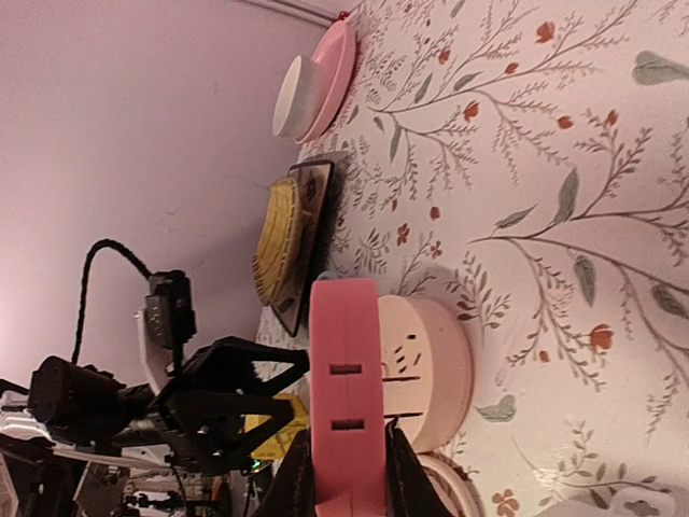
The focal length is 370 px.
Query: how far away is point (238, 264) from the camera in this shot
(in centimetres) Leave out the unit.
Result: 69.7
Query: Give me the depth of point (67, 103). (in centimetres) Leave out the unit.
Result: 49.3
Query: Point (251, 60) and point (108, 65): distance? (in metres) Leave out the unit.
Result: 0.273
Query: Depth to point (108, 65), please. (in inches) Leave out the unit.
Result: 19.9
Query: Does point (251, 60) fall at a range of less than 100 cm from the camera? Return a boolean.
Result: True
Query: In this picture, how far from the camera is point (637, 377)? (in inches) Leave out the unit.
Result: 4.1
